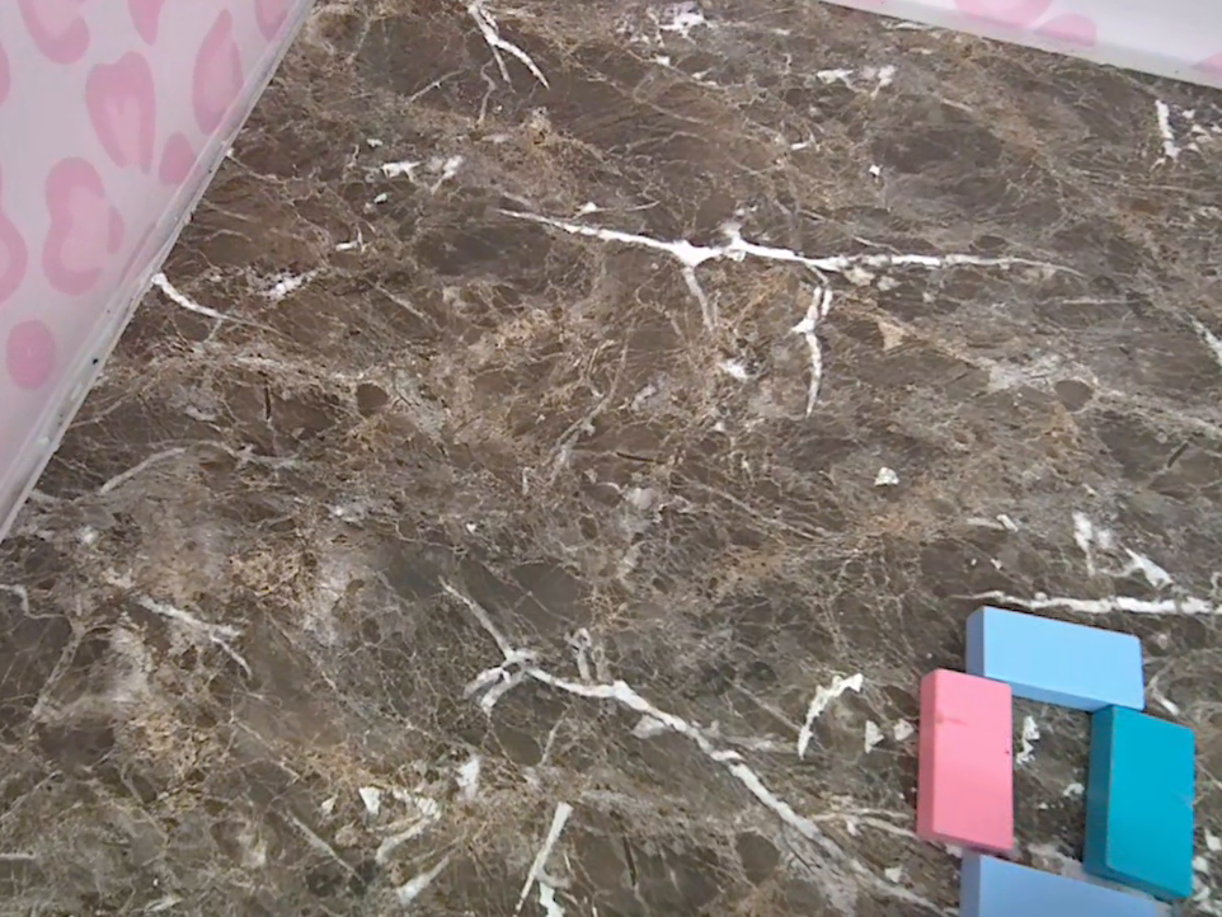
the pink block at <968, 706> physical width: 0.035 m
